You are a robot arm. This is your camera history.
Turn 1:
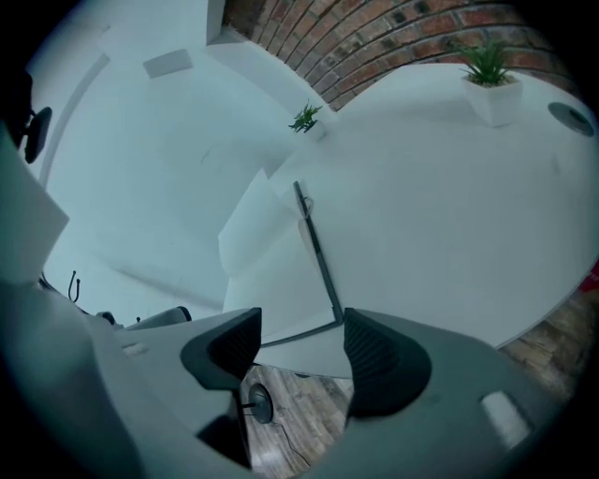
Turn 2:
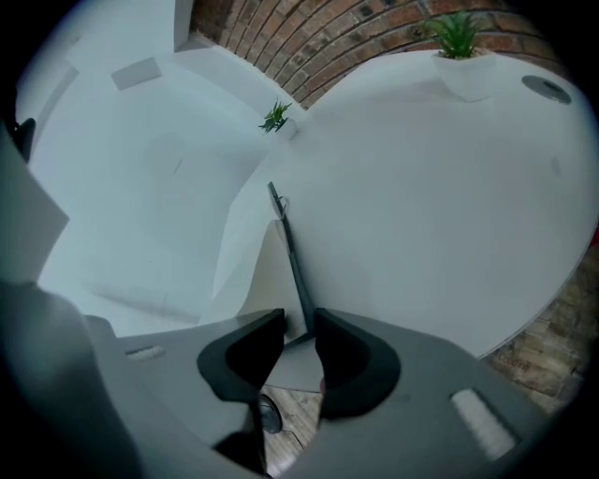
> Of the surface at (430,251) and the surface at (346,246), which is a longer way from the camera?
The surface at (346,246)
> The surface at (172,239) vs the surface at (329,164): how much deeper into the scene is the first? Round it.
About 0.38 m
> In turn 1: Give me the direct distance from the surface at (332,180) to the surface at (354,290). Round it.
About 0.17 m
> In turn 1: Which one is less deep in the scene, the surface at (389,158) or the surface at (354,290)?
The surface at (354,290)
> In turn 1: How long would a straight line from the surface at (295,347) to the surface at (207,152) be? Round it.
About 0.81 m
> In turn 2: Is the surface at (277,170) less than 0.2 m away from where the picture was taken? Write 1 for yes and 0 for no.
0
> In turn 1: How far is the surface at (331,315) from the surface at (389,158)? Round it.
About 0.20 m
